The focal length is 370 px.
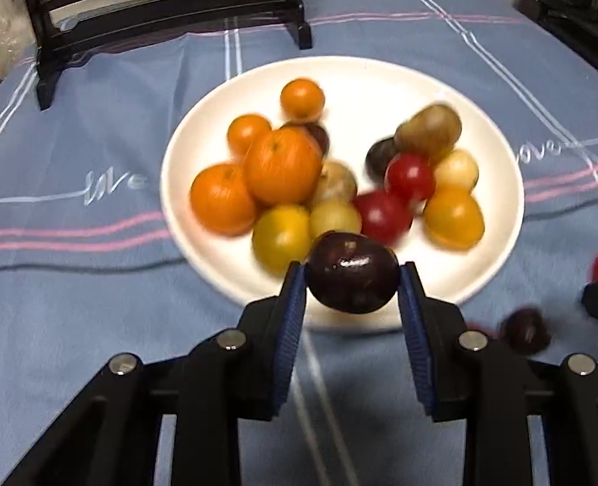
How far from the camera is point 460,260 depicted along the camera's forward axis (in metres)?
0.218

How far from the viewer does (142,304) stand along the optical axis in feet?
0.701

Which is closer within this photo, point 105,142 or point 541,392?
point 541,392

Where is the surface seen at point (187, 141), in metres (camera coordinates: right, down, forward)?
(-0.084, -0.072, 0.255)

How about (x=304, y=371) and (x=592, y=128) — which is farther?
(x=592, y=128)

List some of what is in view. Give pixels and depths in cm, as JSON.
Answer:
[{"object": "dark purple fruit", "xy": [352, 279], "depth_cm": 10.9}, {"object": "small dark fruit", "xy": [526, 328], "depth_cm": 17.7}, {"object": "white plate", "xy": [208, 133], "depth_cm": 27.1}]

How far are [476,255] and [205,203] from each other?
16.9 cm

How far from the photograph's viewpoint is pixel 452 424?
0.560ft

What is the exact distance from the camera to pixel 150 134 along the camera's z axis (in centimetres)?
29.3

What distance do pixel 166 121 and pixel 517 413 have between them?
0.328m

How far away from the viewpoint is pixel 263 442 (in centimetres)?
17.1

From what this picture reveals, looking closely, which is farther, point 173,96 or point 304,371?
point 173,96

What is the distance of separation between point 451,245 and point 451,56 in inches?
11.09

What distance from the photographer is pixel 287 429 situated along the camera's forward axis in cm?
17.5

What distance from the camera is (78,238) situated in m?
0.237

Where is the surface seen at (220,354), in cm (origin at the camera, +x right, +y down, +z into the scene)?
(-1.8, 2.6, 8.0)

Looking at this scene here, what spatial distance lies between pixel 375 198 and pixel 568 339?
0.161m

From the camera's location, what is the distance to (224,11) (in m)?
0.391
